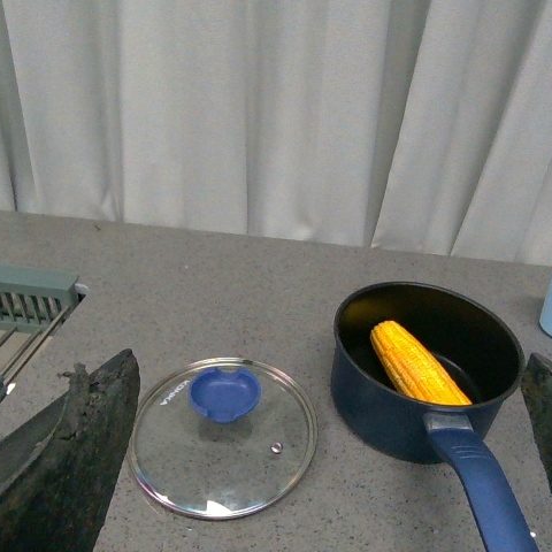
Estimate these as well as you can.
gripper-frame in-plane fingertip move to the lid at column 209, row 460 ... 7.4 cm to the left, 26.2 cm down
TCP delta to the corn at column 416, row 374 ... 10.8 cm to the right, 20.9 cm down, 23.5 cm forward
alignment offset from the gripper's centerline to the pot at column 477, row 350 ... 18.6 cm to the right, 22.4 cm down
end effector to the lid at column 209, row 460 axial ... 18.6 cm
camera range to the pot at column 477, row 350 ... 46.5 cm
